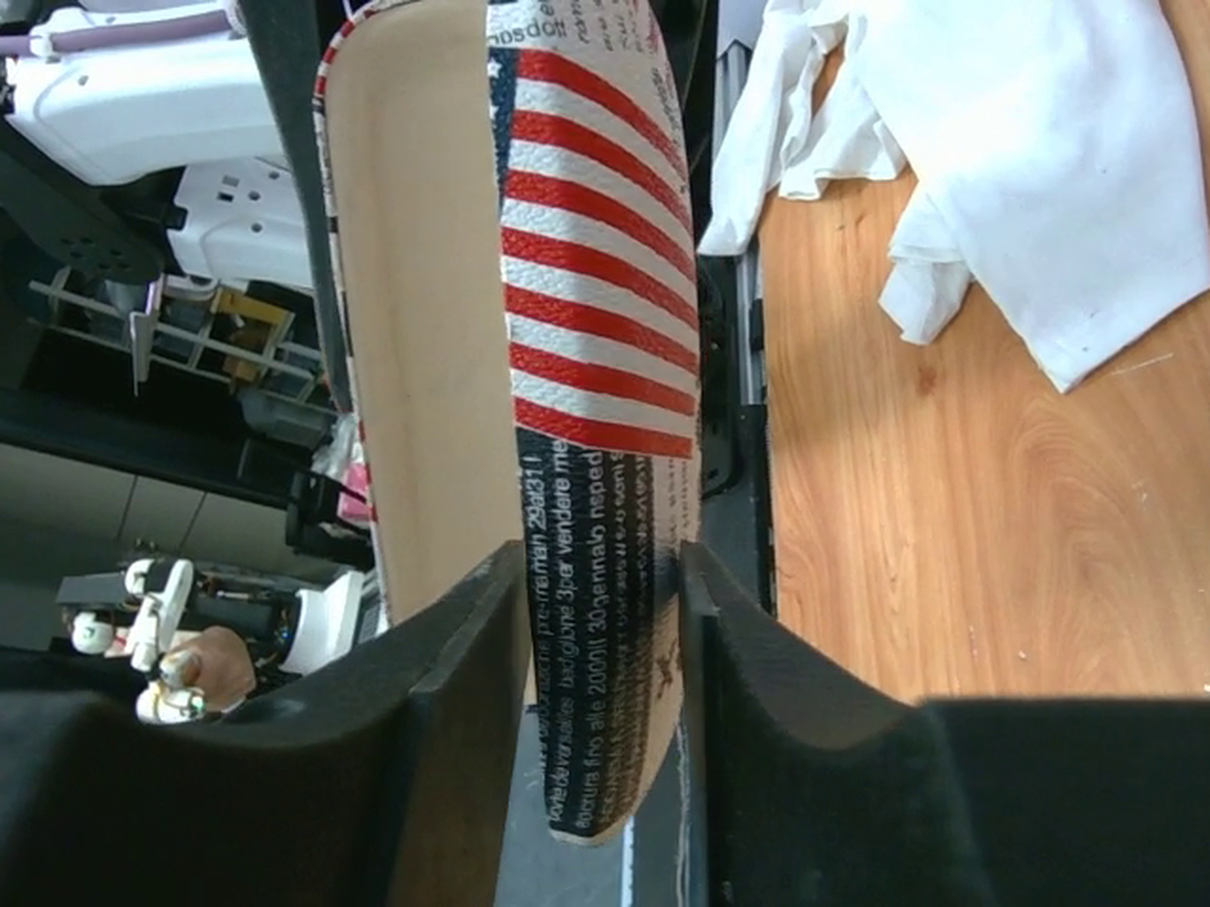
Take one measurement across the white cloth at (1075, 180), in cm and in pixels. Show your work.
Real size ≈ 12.8 cm
Endpoints: (911, 201), (1200, 165)
Apparent size = √((1200 - 911)² + (201 - 165)²) = 291 px
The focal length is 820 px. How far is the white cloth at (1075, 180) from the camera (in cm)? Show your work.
Distance = focal length · real size / apparent size = 820 · 12.8 / 291 = 36.1 cm
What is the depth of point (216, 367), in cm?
431.5
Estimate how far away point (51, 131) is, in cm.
35.6
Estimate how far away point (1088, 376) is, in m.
0.334
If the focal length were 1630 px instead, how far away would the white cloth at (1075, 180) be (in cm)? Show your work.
Distance = focal length · real size / apparent size = 1630 · 12.8 / 291 = 71.7 cm
